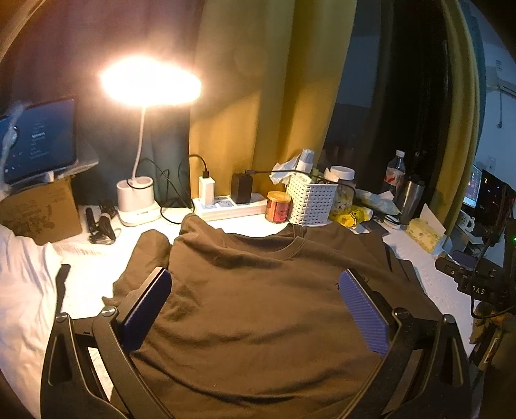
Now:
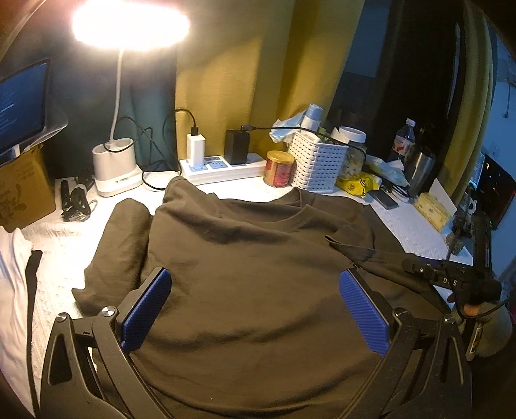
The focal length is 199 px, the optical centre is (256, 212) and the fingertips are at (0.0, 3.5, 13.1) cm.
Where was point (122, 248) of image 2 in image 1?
[148, 267]
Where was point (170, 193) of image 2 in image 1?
[185, 227]
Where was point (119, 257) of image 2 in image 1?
[146, 274]
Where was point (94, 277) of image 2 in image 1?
[123, 289]
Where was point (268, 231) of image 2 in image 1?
[265, 259]
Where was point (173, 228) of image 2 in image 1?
[188, 254]
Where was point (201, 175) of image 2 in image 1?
[211, 212]
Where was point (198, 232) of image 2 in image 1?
[208, 258]
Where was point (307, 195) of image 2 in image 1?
[299, 229]
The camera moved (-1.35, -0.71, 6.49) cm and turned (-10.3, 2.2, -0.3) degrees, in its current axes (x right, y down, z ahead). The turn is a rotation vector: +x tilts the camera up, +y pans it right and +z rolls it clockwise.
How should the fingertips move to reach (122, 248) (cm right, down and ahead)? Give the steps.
In image 1: (148, 267)
Lens distortion: too large to triangulate
Estimated depth ~ 18.2 cm
Right of the camera ~ -15.0 cm
Down from the camera ~ 4.0 cm
Offset = (right, down, depth) - fingertips = (-15.0, 4.0, 18.2) - (0.0, 3.5, 13.1) = (-15.0, 0.5, 5.1) cm
Between the fingers? no
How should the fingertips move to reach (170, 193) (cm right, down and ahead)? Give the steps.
In image 1: (185, 227)
Lens distortion: small
Corrected for the turn = (185, 227) rotated by (10.3, -2.2, 0.3) degrees = (176, 191)
Parallax in x = 176 - 170 = 6 px, too small to triangulate
Estimated depth ~ 27.2 cm
Right of the camera ~ -12.7 cm
Down from the camera ~ -2.8 cm
Offset = (right, down, depth) - fingertips = (-12.7, -2.8, 27.2) - (0.0, 3.5, 13.1) = (-12.7, -6.3, 14.1) cm
Between the fingers? no
